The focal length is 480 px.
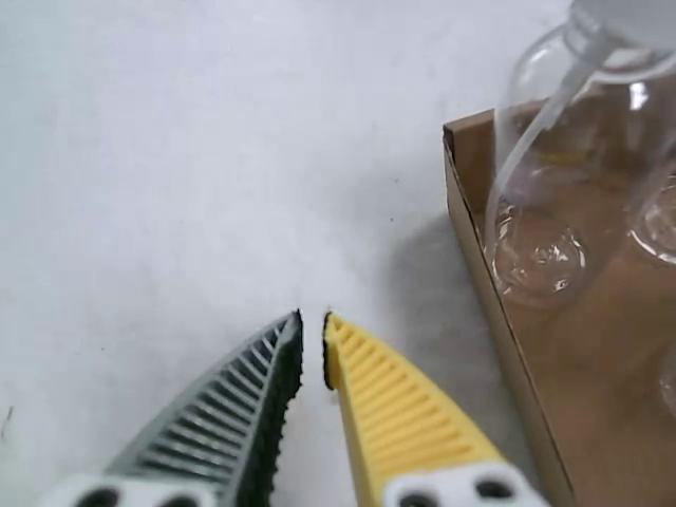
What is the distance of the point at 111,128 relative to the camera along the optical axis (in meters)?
0.277

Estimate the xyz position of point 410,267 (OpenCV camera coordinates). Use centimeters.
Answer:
(3.0, 0.6, 19.6)

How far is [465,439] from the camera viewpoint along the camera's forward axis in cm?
8.9

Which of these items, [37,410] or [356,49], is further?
[356,49]

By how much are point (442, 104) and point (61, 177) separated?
20.9 centimetres

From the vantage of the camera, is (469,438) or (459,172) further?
(459,172)

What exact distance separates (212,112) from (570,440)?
229mm

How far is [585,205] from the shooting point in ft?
0.617

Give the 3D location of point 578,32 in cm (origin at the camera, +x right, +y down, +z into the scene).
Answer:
(4.9, -4.5, 9.8)

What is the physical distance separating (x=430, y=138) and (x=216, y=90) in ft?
0.425

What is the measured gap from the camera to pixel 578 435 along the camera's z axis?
0.506 ft

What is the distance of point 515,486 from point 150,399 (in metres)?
0.158

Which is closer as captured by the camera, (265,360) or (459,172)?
(265,360)

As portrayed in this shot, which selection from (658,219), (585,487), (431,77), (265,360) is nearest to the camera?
(265,360)

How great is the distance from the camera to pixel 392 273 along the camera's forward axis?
19.7cm

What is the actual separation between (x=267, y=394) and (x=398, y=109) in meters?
0.177

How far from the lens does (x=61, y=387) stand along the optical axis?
0.204 meters

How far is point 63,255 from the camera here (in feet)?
0.783

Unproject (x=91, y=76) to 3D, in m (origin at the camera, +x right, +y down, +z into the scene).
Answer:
(-0.157, -0.113, 0.305)

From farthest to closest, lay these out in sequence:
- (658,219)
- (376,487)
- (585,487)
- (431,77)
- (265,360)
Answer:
(431,77) > (658,219) > (585,487) > (265,360) > (376,487)

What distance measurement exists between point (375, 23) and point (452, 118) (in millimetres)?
86

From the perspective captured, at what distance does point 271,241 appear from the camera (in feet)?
0.711

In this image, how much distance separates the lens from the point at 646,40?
0.090m
